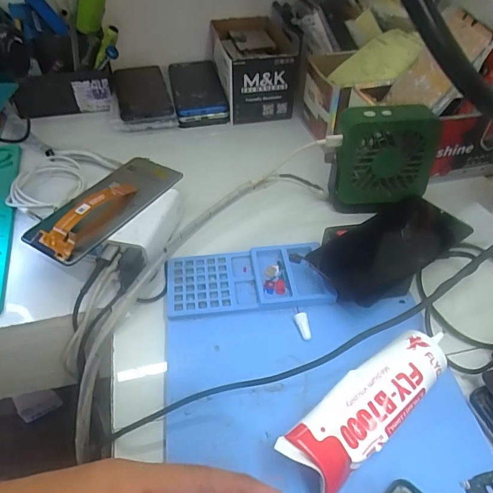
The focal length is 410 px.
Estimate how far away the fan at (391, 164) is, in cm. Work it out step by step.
Endpoints: (333, 160), (434, 159)
Actual span ≈ 11.0 cm
Span in pixels = √((434 - 333)² + (160 - 159)²) = 101 px
Depth = focal length · actual span / span in pixels = 410 · 11.0 / 101 = 44.7 cm
